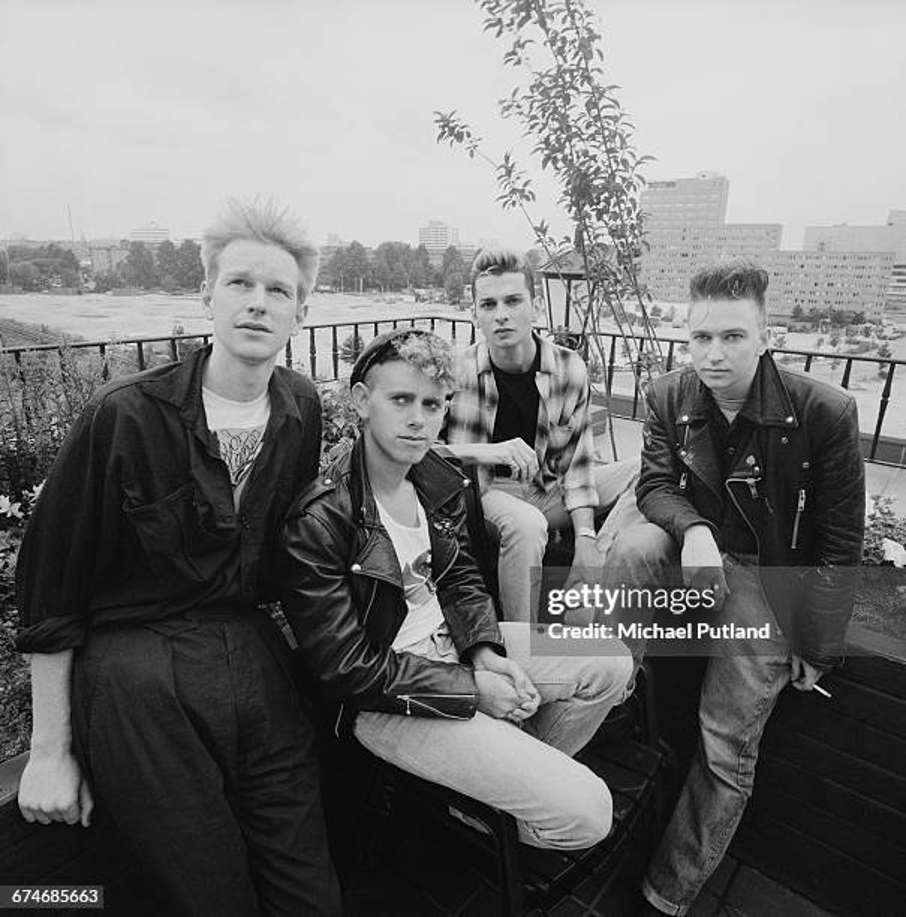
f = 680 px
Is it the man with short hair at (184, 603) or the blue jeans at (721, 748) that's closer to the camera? man with short hair
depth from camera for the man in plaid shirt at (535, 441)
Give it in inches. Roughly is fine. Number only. 70
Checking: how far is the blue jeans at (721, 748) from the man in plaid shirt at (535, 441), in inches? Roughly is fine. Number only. 32
